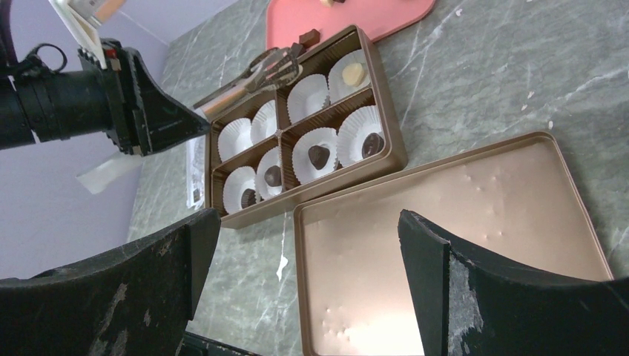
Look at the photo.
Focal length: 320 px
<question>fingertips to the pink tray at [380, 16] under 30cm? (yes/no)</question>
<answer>no</answer>
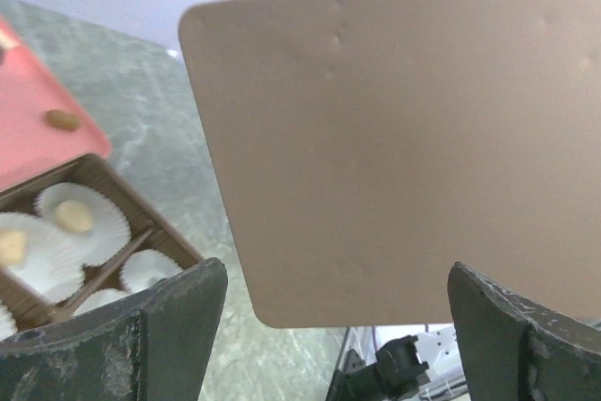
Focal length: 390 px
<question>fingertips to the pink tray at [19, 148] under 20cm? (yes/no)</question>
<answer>no</answer>
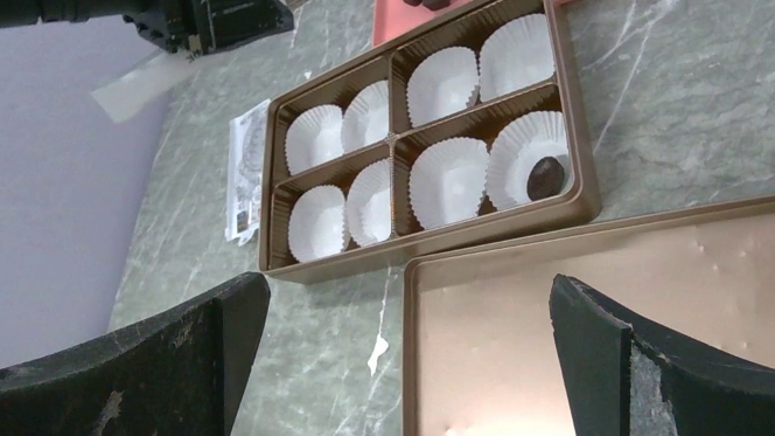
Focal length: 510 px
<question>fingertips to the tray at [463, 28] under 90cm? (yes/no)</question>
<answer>yes</answer>
